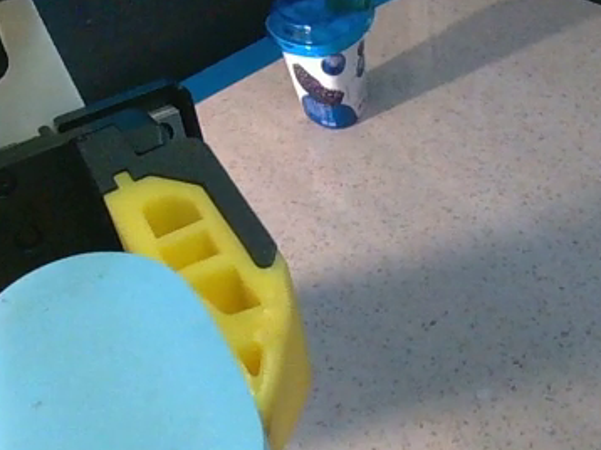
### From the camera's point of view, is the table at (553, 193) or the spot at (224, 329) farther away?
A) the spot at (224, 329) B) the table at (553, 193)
B

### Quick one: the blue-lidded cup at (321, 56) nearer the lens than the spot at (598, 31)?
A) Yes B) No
A

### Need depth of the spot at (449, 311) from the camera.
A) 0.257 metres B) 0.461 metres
B

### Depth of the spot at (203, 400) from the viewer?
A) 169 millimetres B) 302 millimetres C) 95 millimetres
C

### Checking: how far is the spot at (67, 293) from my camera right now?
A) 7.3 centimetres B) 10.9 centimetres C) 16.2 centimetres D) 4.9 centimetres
B

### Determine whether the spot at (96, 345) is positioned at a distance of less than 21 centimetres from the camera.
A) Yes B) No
A

